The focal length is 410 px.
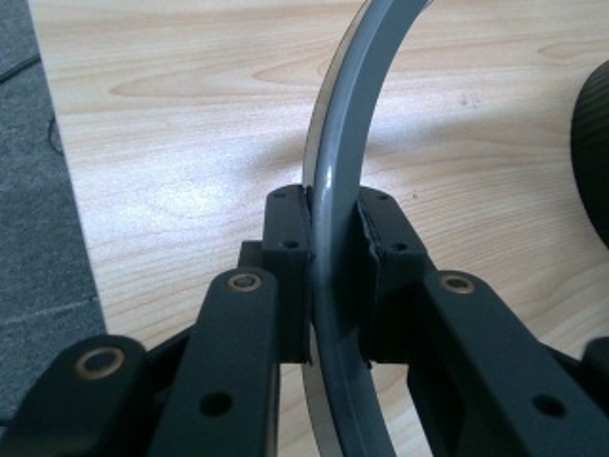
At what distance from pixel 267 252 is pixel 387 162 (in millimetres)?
185

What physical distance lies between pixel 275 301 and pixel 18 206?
0.832 metres

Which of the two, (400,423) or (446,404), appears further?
(400,423)

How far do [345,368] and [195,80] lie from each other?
0.610ft

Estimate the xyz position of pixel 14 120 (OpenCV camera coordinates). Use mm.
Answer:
(-533, -198, 748)

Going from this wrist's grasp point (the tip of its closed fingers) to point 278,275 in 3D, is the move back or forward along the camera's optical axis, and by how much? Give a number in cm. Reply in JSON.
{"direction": "back", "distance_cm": 2.7}

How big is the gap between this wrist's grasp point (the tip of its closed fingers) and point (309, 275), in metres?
0.029

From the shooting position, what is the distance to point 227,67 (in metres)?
0.229

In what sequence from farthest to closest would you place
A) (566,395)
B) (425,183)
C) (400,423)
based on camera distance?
(425,183) → (400,423) → (566,395)

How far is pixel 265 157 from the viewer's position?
0.746 feet

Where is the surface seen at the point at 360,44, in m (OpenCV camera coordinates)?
(0.013, -0.044, 0.098)

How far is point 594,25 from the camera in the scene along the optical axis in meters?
0.329

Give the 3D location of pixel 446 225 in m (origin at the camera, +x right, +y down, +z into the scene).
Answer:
(0.087, -0.002, 0.255)

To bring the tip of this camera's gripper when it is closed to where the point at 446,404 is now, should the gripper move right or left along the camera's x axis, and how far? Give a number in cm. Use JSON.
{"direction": "right", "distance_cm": 2.1}

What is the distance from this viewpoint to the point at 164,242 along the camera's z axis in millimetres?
205

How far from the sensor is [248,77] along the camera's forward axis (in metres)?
0.232

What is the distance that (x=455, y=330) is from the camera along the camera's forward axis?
6.5 centimetres

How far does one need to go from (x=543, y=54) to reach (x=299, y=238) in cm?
31.4

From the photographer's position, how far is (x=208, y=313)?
0.068m

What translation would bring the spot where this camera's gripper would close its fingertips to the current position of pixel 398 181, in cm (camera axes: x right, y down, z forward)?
(5.3, -2.3, 14.2)

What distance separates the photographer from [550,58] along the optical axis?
308 millimetres

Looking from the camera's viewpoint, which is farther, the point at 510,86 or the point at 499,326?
the point at 510,86

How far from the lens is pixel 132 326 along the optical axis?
0.194 meters

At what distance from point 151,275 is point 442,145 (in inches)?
7.50

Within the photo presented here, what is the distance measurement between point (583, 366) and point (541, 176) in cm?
25.9

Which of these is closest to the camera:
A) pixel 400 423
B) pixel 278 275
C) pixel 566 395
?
pixel 566 395

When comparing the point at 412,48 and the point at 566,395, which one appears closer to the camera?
the point at 566,395
